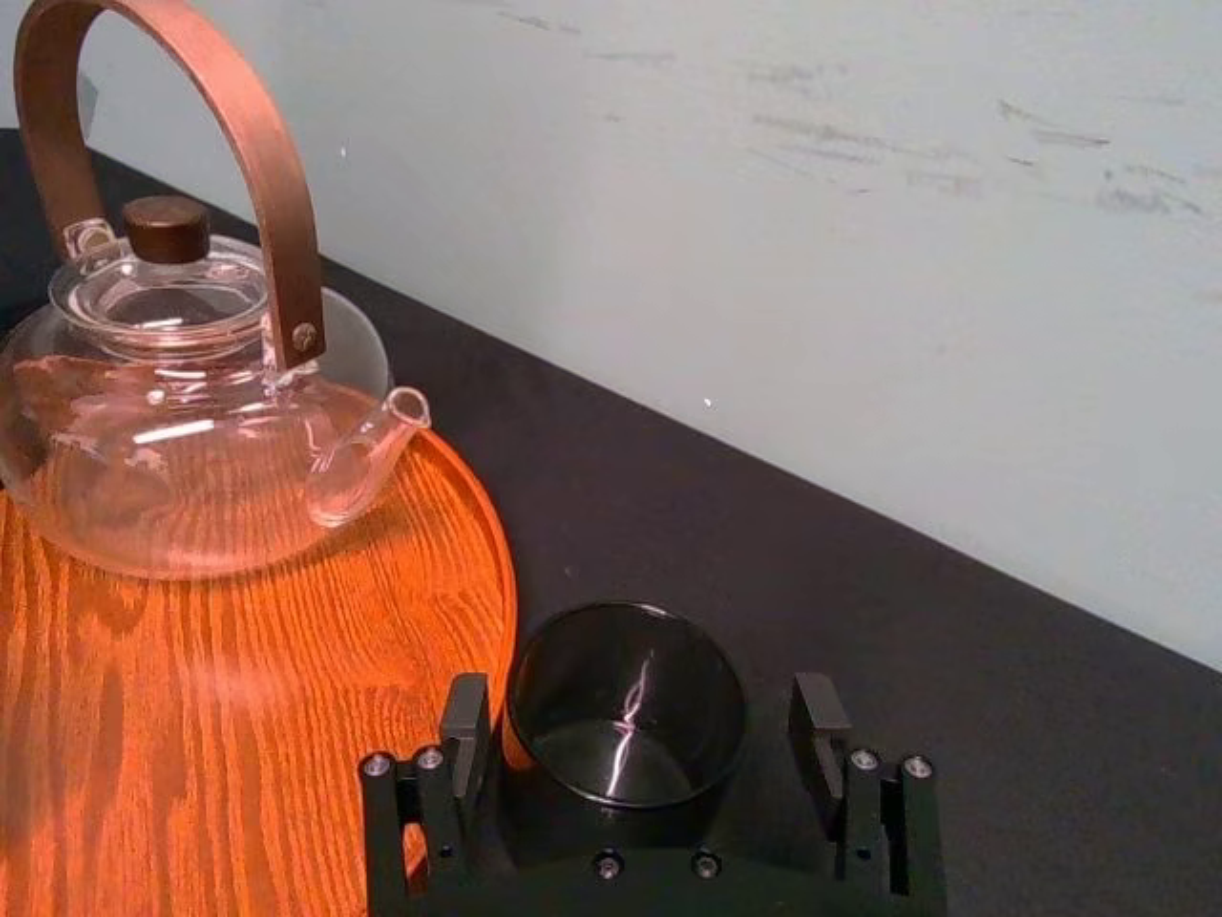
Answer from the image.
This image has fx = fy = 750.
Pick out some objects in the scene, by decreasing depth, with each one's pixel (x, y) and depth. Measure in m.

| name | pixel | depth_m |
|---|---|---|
| black glass cup | [625, 725] | 0.253 |
| clear glass teapot | [182, 402] | 0.250 |
| orange wooden tray | [167, 747] | 0.230 |

